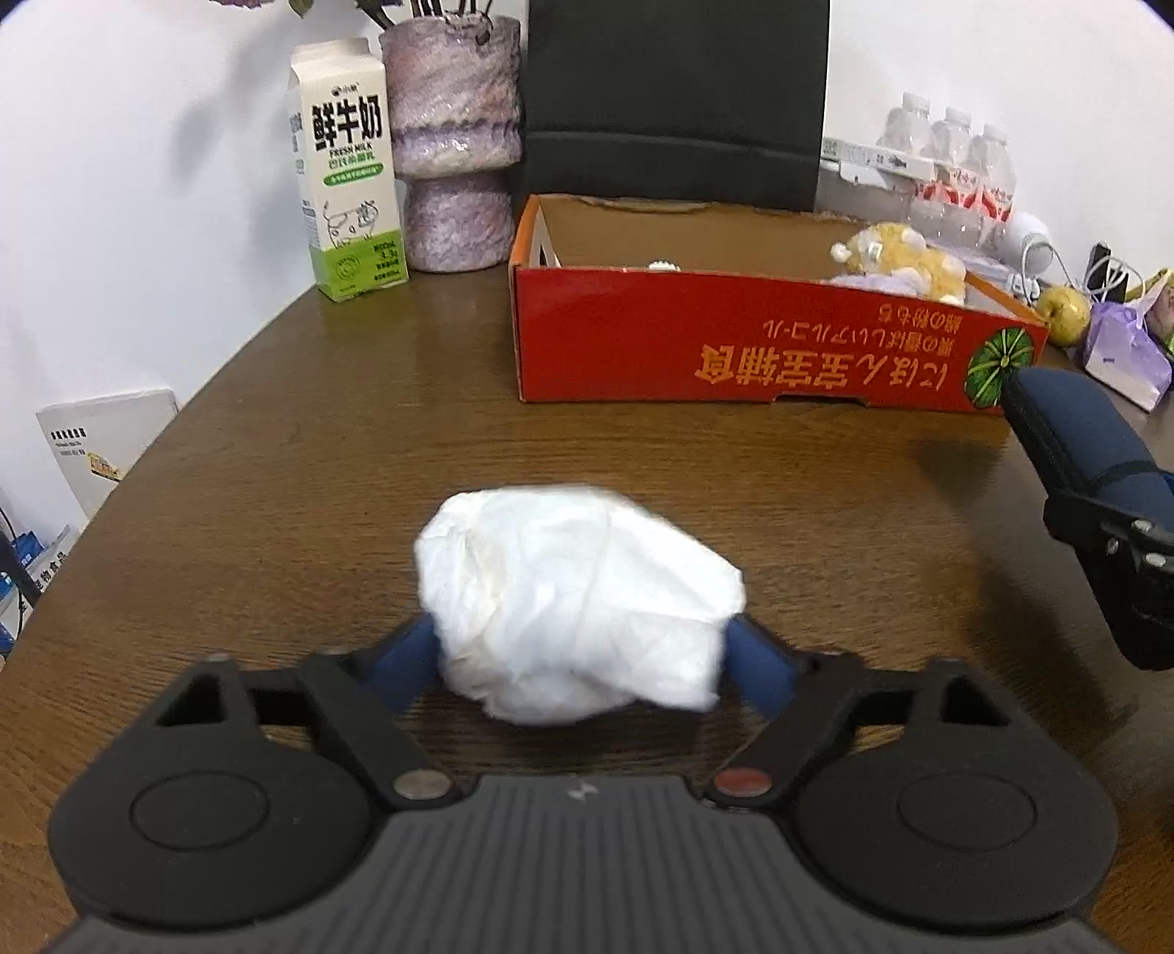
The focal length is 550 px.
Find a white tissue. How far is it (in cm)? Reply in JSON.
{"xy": [572, 604], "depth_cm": 12.6}
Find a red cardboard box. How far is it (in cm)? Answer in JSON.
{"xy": [748, 323], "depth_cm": 24.2}
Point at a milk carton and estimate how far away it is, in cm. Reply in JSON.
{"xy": [336, 81], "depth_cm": 30.3}
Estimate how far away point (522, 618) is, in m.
0.125
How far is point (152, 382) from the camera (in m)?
0.628
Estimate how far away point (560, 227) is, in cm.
41.5
